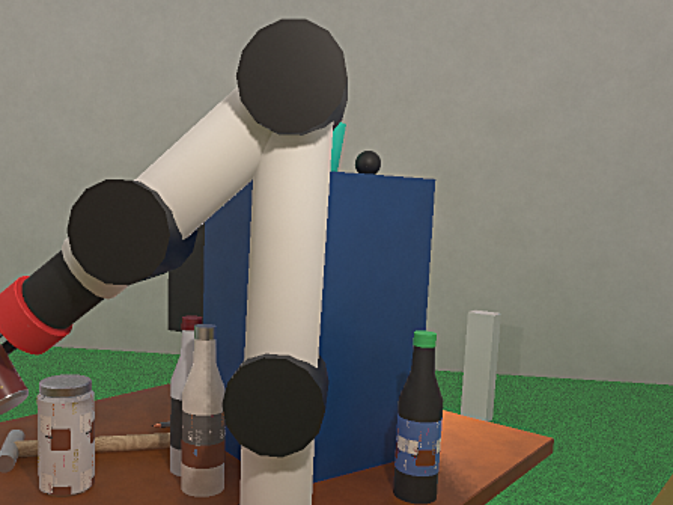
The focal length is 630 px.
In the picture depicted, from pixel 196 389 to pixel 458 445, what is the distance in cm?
50.1

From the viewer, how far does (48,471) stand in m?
0.782

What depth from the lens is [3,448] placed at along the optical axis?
0.877 metres

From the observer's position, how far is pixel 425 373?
0.853m

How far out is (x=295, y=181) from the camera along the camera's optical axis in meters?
0.631

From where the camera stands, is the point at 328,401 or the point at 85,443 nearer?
the point at 85,443

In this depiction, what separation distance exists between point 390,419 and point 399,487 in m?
0.137

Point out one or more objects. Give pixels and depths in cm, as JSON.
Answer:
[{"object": "jar", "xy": [66, 434], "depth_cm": 78.1}, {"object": "bottle", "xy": [419, 427], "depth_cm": 84.4}]

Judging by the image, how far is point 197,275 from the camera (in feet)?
4.591

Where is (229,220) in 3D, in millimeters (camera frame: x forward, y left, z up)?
(970, 166, 49)

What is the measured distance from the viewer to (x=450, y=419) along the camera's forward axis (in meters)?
1.226

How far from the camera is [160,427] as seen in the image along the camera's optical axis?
1.073 meters

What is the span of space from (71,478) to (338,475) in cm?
37.9

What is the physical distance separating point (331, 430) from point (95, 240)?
46.7 centimetres

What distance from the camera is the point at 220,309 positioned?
997 mm

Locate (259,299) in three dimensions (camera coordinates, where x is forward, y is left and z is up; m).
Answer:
(0.645, 0.080, -0.048)
